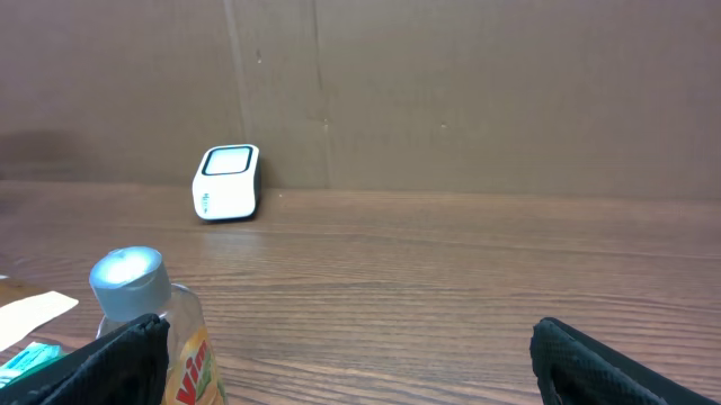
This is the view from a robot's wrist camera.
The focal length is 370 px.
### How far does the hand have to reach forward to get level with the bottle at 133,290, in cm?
6.2

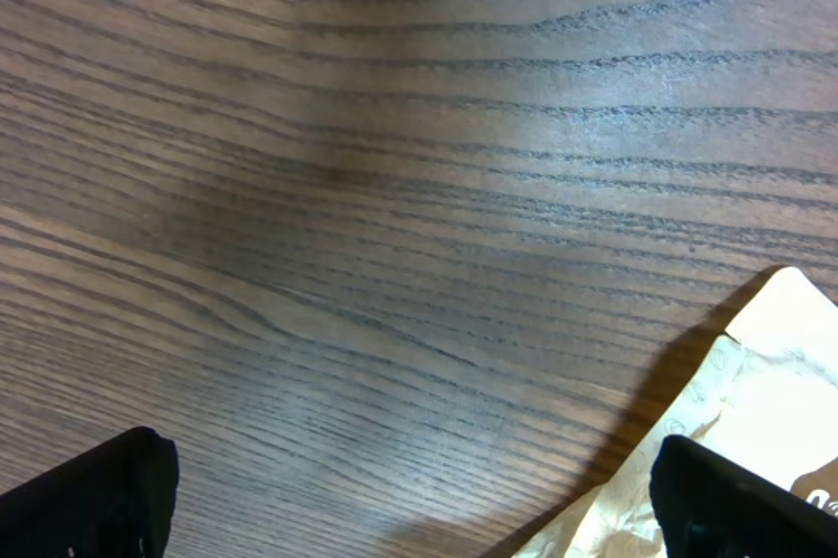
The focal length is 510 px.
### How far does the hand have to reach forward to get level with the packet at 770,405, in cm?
5.3

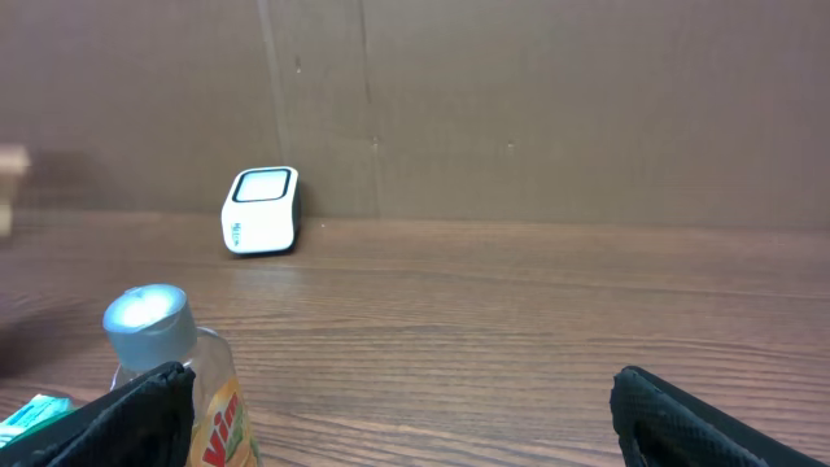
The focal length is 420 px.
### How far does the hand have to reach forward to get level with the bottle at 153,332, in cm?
6.2

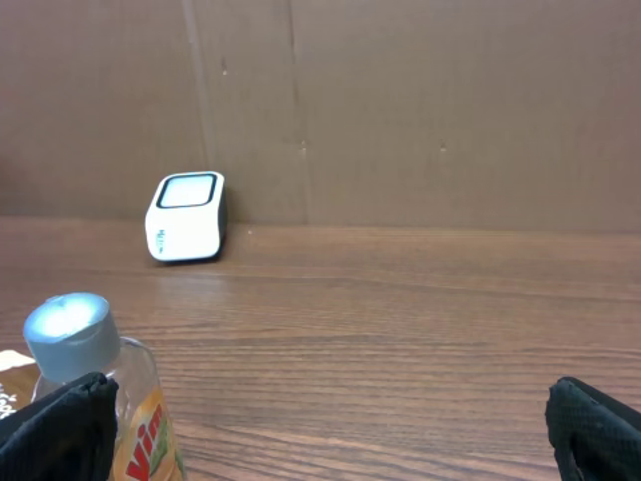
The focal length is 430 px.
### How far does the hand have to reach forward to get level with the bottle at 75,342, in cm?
6.2

